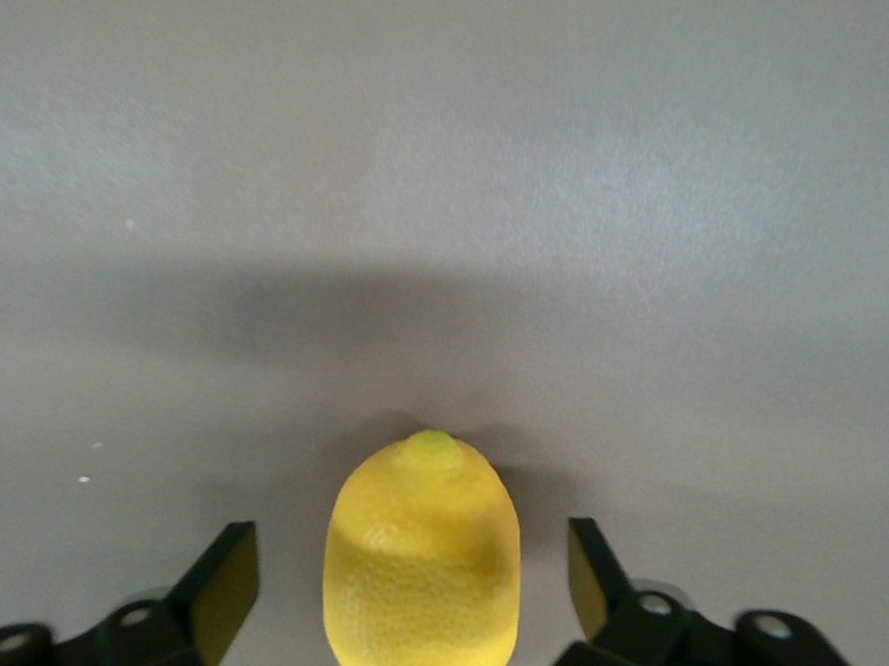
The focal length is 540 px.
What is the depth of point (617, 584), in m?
0.115
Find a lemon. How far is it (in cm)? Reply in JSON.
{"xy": [421, 555], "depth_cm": 14.2}
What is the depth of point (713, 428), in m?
0.187
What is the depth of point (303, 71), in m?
0.177
